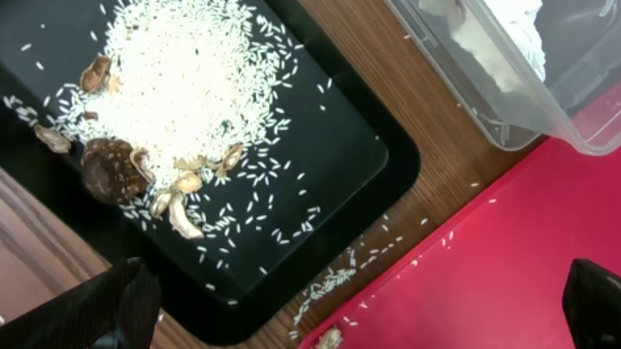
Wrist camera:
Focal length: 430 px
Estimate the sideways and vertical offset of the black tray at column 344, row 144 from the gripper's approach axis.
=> 0.5 in to the left; 3.0 in down
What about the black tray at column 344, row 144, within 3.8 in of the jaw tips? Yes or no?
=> no
